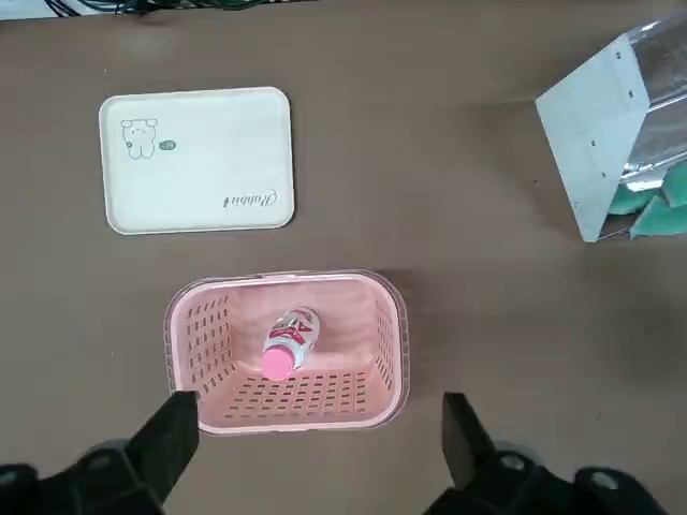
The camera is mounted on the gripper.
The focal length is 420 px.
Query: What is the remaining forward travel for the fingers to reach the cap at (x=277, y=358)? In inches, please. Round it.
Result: About 12 inches.
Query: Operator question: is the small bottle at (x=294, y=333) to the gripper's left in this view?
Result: Yep.
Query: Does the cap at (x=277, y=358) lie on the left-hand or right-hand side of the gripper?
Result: Left.
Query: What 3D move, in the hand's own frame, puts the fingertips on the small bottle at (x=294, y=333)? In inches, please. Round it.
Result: Left: 2 inches, then down: 3 inches, then forward: 14 inches.
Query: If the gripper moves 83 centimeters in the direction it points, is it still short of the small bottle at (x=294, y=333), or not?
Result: Nope.
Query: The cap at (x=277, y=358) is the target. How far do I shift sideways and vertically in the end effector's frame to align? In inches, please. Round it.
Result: Left: 3 inches, then down: 4 inches.
